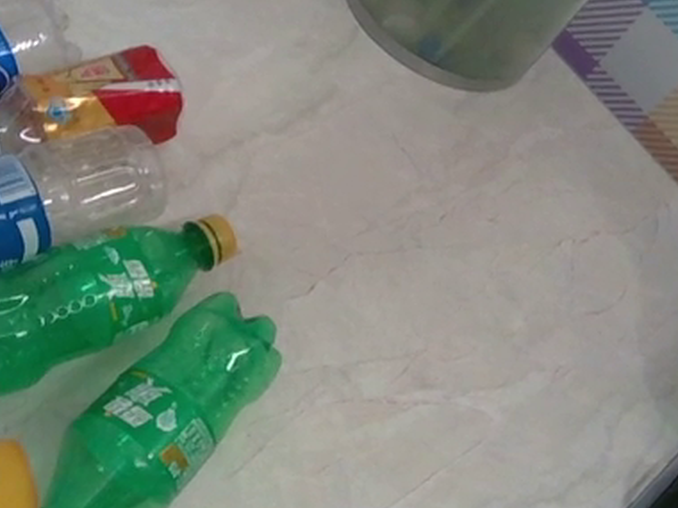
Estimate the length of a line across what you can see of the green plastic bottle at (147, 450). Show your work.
True span ≈ 5.7 cm
Edges: (97, 400), (183, 486)
Span in the image = √((183 - 97)² + (486 - 400)²) = 122 px
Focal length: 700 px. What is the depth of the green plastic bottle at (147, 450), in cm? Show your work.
Depth = focal length × true span / span in the image = 700 × 5.7 / 122 = 32.7 cm
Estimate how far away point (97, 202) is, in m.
0.386
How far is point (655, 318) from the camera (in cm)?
59.6
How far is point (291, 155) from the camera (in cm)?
53.7
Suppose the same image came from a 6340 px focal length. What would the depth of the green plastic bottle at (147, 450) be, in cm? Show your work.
Depth = focal length × true span / span in the image = 6340 × 5.7 / 122 = 296.2 cm
